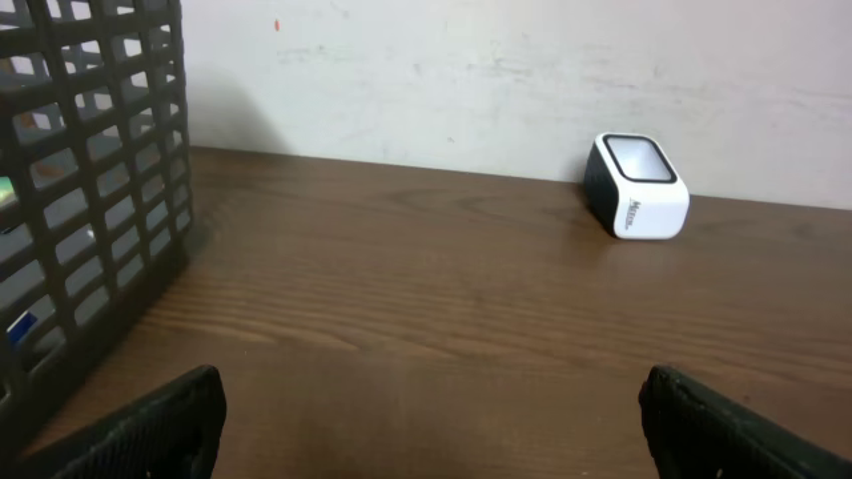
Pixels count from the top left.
Would the gripper still be short of the grey basket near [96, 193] after advancing 120 mm in the direction it points?
A. No
B. Yes
-> B. Yes
The gripper needs to line up with the grey basket; what side-to-side move does that take?
A. right 187 mm
B. left 187 mm
-> B. left 187 mm
